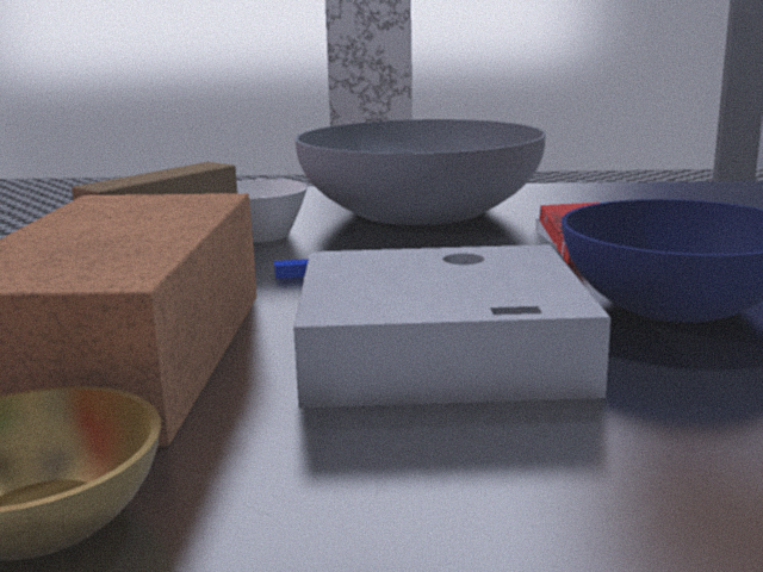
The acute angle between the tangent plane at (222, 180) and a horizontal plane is 90°.
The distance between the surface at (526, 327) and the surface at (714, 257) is 12.3cm.
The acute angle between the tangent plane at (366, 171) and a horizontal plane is 80°.
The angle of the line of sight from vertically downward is 72°.
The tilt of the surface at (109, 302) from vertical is 0°.
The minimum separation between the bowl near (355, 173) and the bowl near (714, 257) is 13.3cm.
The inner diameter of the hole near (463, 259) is 2.4cm.
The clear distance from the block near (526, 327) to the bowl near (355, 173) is 17.1cm.
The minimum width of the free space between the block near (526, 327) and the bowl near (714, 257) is 0.9cm.
